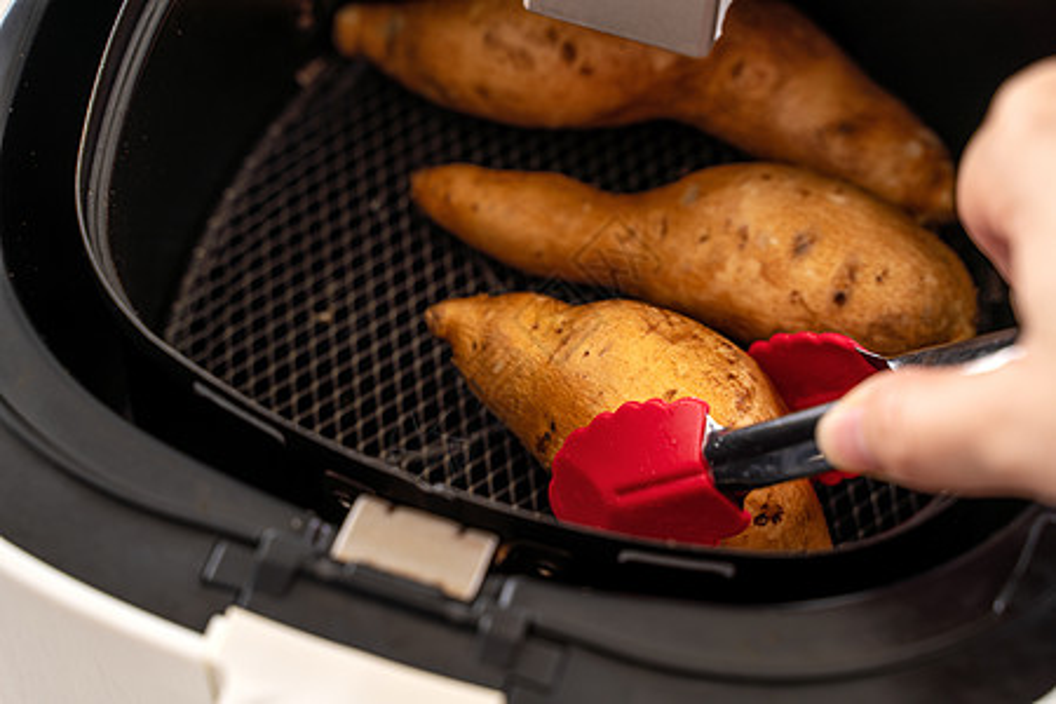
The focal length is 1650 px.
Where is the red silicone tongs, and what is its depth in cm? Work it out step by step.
Pixel: (714, 458)
Opposite edges: (554, 515), (1014, 332)
Size in the image = sqrt((1014 - 554)^2 + (515 - 332)^2) = 495 px
Real size: about 11.5 cm
Depth = focal length * real size / size in the image = 1650 * 11.5 / 495 = 38.3 cm
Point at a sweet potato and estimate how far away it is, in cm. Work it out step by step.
Pixel: (721, 247)
Opposite edges: (416, 195), (975, 294)
Size in the image = sqrt((975 - 416)^2 + (294 - 195)^2) = 568 px
Real size: about 15.0 cm
Depth = focal length * real size / size in the image = 1650 * 15.0 / 568 = 43.6 cm
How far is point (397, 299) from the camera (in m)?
0.478
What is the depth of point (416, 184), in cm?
48.6
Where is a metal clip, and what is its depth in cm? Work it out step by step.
Pixel: (416, 547)
Opposite edges: (341, 526), (486, 566)
Size in the image = sqrt((486 - 341)^2 + (566 - 526)^2) = 150 px
Real size: about 3.1 cm
Depth = focal length * real size / size in the image = 1650 * 3.1 / 150 = 34.1 cm
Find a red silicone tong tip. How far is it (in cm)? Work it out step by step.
Pixel: (644, 475)
Opposite edges: (557, 456), (749, 517)
Size in the image = sqrt((749 - 557)^2 + (517 - 456)^2) = 201 px
Real size: about 4.7 cm
Depth = focal length * real size / size in the image = 1650 * 4.7 / 201 = 38.6 cm
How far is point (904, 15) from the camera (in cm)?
46.5
